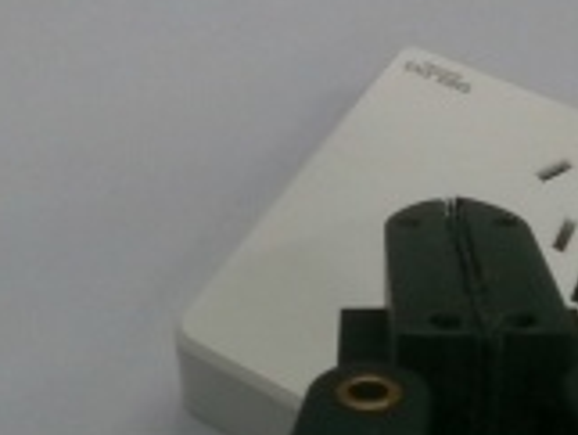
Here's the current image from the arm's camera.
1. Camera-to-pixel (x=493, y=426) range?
0.075 metres
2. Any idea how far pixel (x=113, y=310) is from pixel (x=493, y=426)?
0.098 metres
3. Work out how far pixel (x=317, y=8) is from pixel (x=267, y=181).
0.066 metres
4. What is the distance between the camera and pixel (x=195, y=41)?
0.208 metres
